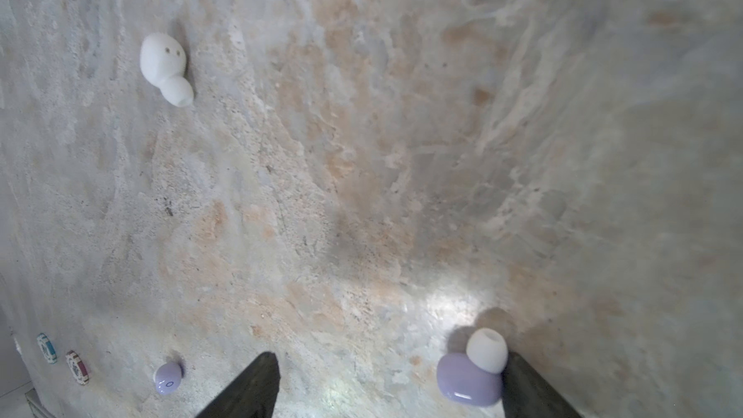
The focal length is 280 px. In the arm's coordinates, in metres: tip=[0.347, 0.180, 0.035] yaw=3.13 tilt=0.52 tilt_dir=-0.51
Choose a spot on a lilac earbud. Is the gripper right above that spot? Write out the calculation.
Lilac earbud: at (467, 379)
Spot straight below the gripper: (403, 334)
Gap right in the picture ≈ 0.027 m
Gap up in the picture ≈ -0.002 m
Picture right, in the arm's axes = (cos(yaw), sin(yaw)) = (cos(3.13), sin(3.13)) = (-1.000, 0.012)
Picture up, in the arm's axes = (-sin(yaw), cos(yaw)) = (-0.012, -1.000)
Move = gap right * picture right + gap up * picture up = 0.027 * (-1.000, 0.012) + (-0.002) * (-0.012, -1.000) = (-0.027, 0.002) m
Goal = tip + move = (0.347, 0.180) + (-0.027, 0.002) = (0.320, 0.182) m
Distance to move = sqrt((-0.027)^2 + 0.002^2) = 0.027 m
Lined up (within 0.02 m)? 0.027 >= 0.02, so no
